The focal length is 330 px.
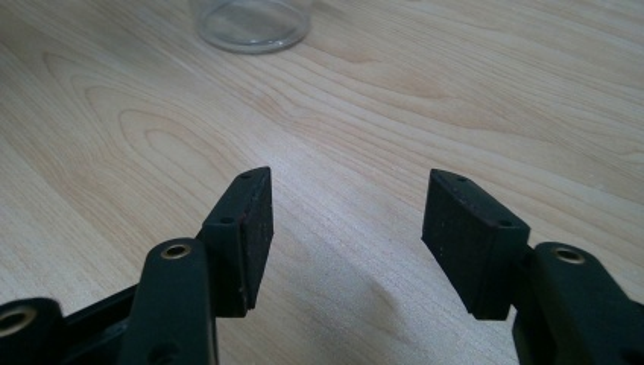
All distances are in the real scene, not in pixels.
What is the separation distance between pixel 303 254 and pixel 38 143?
136 mm

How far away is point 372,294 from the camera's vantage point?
0.401 feet

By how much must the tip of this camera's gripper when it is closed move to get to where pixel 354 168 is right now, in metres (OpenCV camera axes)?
(0.007, -0.013, 0.045)

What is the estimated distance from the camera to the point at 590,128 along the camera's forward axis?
0.604 ft

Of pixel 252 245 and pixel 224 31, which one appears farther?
pixel 224 31

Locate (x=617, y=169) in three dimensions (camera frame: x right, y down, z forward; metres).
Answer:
(0.151, -0.006, 0.167)

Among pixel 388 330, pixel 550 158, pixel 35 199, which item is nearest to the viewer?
pixel 388 330

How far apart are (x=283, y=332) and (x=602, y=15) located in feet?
1.11

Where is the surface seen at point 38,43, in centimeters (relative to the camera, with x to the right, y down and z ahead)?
(-17.2, -8.4, 19.9)

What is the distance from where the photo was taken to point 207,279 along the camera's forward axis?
0.198 feet

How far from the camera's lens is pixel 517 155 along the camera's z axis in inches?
6.62

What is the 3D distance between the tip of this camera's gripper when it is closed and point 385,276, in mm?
36

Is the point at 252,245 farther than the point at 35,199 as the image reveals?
No

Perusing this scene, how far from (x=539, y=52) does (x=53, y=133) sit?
298 millimetres

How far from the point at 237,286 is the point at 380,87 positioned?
0.15 m

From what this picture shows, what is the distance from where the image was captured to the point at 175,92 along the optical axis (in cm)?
18.1

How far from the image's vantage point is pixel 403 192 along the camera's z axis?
0.15 metres

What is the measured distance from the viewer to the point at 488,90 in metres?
0.20

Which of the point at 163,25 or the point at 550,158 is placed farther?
the point at 163,25

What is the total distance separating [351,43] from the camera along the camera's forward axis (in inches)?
8.64

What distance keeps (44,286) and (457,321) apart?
14.8 centimetres

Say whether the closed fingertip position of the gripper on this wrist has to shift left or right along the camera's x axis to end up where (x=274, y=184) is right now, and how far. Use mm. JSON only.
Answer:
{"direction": "left", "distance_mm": 30}

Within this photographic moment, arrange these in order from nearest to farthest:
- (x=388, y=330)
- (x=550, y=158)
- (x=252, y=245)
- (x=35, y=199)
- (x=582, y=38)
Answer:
(x=252, y=245) < (x=388, y=330) < (x=35, y=199) < (x=550, y=158) < (x=582, y=38)

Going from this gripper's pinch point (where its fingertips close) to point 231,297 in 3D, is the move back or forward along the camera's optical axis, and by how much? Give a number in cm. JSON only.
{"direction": "back", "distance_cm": 3.9}

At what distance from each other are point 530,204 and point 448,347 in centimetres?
8.0

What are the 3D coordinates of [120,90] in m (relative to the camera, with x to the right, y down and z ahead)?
(-0.110, -0.050, 0.179)

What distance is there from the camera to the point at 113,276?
0.12m
